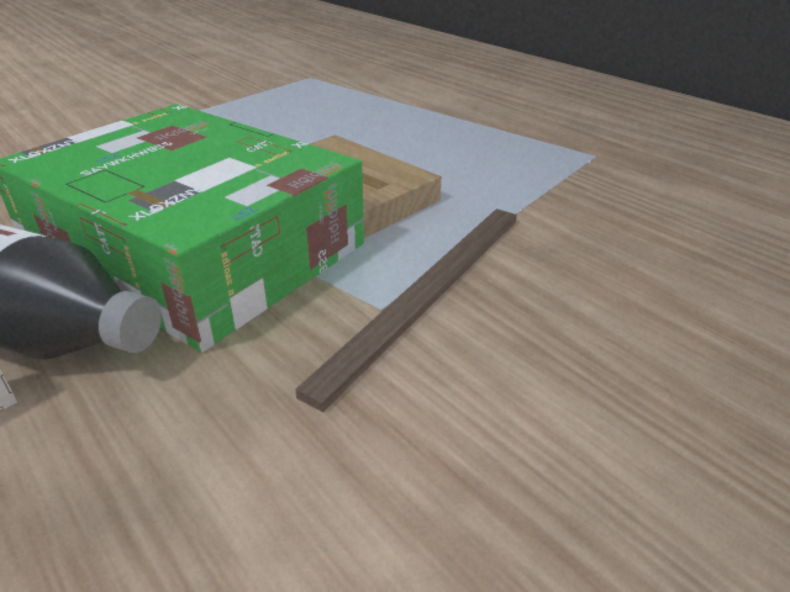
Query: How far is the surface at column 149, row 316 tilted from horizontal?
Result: 90°
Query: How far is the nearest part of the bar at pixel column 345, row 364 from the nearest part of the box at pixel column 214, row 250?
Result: 0.06m
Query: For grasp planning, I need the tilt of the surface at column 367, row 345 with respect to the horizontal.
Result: 0°
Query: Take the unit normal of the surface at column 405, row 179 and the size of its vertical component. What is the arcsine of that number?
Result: 90°
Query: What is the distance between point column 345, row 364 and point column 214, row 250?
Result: 0.09m
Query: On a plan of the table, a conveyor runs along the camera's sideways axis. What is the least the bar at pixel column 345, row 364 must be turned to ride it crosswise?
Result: 33°
